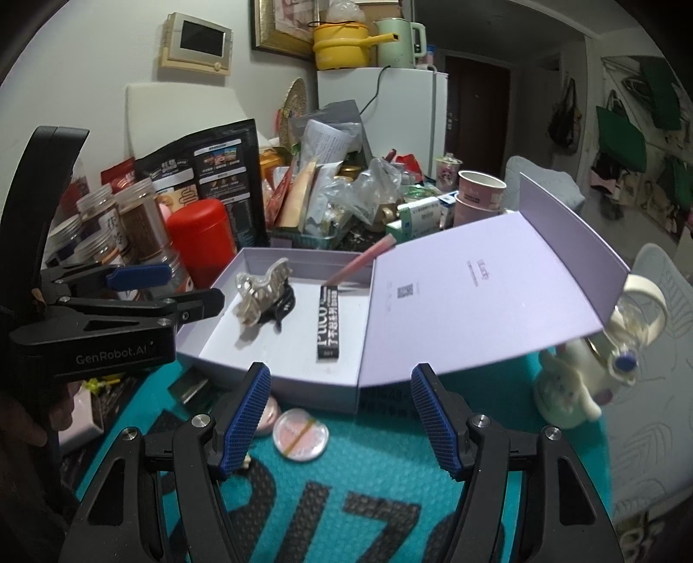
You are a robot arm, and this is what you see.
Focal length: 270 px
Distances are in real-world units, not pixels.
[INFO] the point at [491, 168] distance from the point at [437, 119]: 119.7 in
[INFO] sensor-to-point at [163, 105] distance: 13.8 in
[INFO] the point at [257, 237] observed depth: 19.6 in
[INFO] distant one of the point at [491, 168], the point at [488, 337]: The point at [491, 168]
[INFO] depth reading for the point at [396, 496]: 7.5 in
